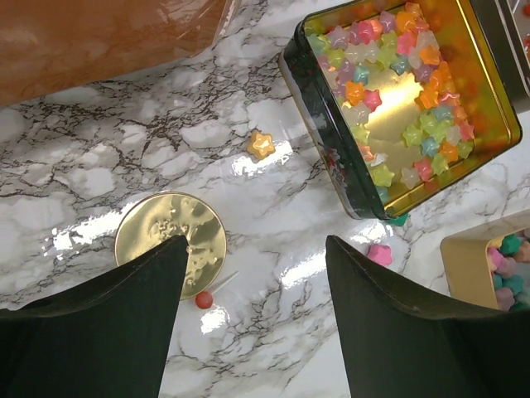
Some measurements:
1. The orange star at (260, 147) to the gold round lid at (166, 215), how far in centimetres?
Around 9.1 centimeters.
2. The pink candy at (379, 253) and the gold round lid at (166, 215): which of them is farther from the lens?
The pink candy lies farther out.
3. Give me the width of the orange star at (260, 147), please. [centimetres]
I'd put it at 2.1 centimeters.
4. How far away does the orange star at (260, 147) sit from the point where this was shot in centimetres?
The camera is 26.5 centimeters from the orange star at (260, 147).
